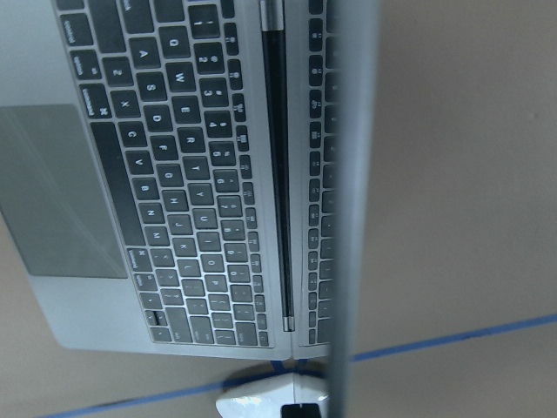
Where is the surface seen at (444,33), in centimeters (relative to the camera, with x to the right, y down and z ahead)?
(10.0, -10.7, 24.4)

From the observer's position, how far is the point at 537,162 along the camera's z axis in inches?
11.17

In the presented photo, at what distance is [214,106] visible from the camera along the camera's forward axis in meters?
0.225

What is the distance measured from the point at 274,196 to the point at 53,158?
139mm

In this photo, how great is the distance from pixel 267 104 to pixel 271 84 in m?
0.011

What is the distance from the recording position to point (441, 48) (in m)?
0.249

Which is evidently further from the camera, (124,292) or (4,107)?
(124,292)

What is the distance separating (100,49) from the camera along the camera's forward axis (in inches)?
8.43

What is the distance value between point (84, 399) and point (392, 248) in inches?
14.50

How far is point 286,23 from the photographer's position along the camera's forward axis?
203mm

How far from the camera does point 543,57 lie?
0.249m

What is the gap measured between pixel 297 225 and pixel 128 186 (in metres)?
0.110

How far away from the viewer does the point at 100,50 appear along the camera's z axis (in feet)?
0.705

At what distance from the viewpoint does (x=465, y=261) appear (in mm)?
329

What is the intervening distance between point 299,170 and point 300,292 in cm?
9.8

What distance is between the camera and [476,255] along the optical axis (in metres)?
0.326

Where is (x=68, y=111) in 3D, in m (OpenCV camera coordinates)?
(-0.122, -0.058, 0.234)

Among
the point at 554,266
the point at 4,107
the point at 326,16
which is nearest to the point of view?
the point at 326,16

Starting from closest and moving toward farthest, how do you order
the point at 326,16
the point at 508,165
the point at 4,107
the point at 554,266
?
the point at 326,16 < the point at 4,107 < the point at 508,165 < the point at 554,266

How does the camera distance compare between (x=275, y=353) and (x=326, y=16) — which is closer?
(x=326, y=16)

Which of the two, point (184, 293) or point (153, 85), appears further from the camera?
point (184, 293)

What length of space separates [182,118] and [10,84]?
3.94 inches

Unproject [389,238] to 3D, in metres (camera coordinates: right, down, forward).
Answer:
(0.088, 0.022, 0.320)
